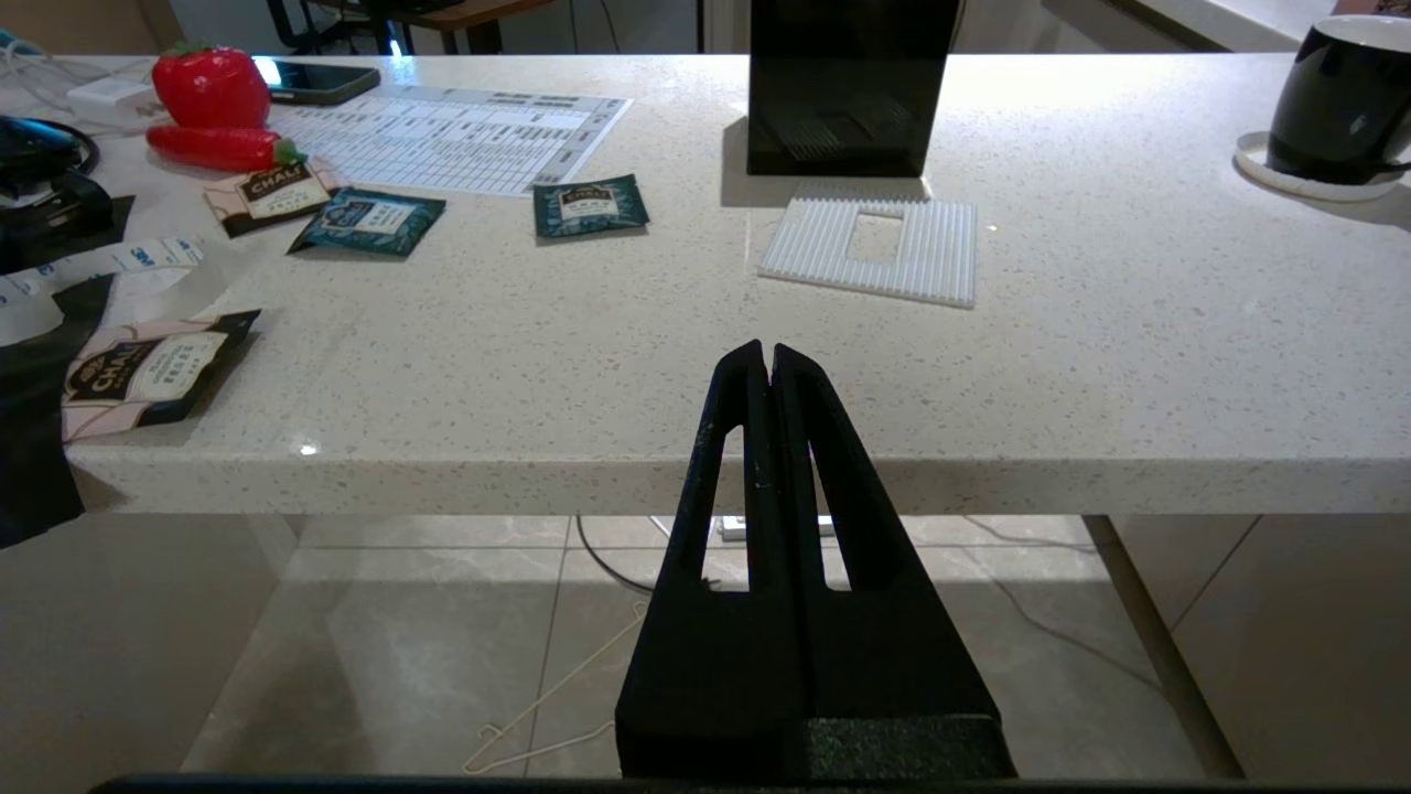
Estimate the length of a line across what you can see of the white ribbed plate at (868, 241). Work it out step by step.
True size ≈ 12.3 cm
Edges: (777, 228), (975, 257)
Size in the image = sqrt((975 - 777)^2 + (257 - 228)^2) = 200 px
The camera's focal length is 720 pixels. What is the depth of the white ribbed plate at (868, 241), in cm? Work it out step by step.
Depth = focal length * true size / size in the image = 720 * 12.3 / 200 = 44.3 cm
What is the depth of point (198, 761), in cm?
106.9
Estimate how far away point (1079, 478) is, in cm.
32.0
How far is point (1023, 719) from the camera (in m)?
1.093
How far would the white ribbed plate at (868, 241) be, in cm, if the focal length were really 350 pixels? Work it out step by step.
Depth = focal length * true size / size in the image = 350 * 12.3 / 200 = 21.5 cm
